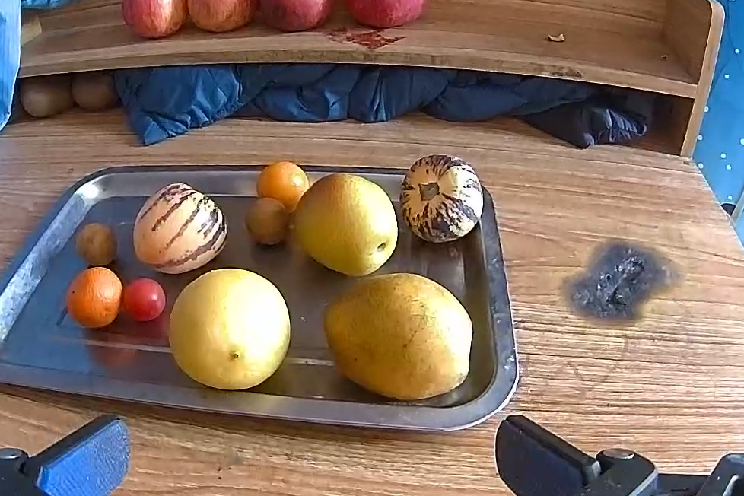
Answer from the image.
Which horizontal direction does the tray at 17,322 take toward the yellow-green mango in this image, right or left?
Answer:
Right.
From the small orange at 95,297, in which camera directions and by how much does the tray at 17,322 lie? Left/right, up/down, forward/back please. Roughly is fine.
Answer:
Left 63mm, then down 16mm, then forward 22mm.
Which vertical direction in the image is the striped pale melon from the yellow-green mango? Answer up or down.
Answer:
Up.
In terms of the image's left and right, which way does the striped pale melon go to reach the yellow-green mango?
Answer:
Right.
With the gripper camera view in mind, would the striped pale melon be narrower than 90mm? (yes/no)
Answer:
Yes.
